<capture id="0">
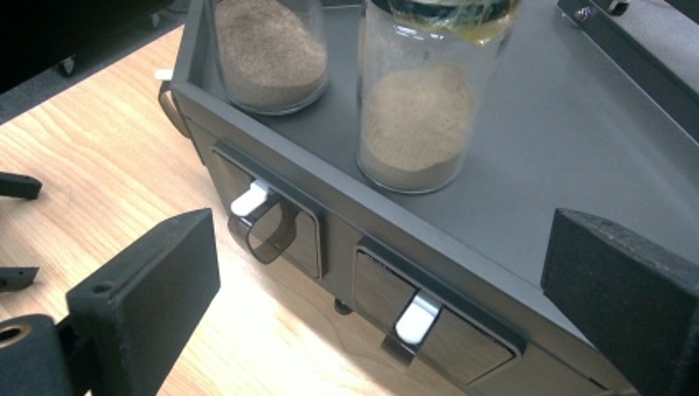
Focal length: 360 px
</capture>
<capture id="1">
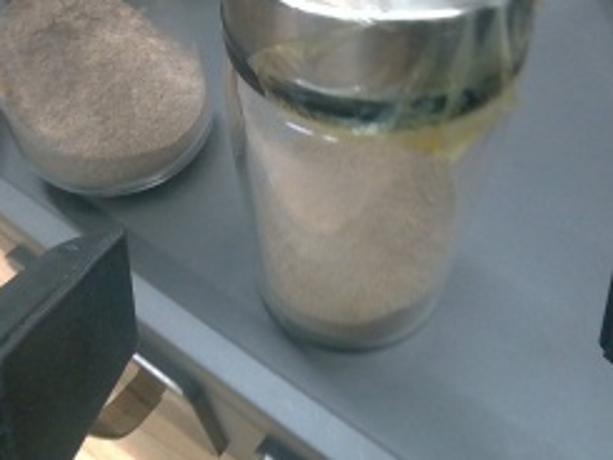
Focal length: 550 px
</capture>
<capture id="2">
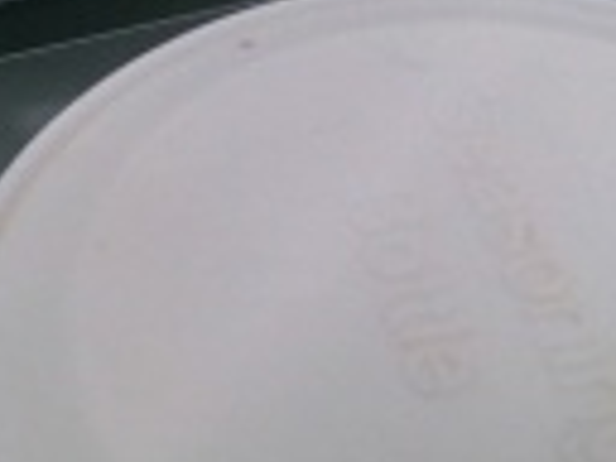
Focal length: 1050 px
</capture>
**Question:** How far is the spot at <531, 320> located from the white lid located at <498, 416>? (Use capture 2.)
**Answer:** Around 0.8 cm, point to point.

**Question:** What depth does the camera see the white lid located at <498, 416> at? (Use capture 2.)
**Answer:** Maybe 6.8 cm.

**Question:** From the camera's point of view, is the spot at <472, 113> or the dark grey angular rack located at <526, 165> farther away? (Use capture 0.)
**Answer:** The dark grey angular rack located at <526, 165>, it's more distant.

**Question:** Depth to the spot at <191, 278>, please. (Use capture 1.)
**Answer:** Roughly 16.1 cm from the viewpoint.

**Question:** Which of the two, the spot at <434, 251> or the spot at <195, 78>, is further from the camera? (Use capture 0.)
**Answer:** The spot at <195, 78> is the farther one.

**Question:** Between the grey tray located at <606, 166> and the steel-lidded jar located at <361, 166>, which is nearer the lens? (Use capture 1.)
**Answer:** Should be the steel-lidded jar.

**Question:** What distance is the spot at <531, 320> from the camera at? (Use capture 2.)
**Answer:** Somewhere near 7.3 cm.

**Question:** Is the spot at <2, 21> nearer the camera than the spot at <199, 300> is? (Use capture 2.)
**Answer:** no

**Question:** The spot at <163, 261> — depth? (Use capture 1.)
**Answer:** I'd estimate 16.5 cm.

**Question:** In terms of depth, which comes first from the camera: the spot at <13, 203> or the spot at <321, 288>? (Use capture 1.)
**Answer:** The spot at <321, 288> is nearer the lens.

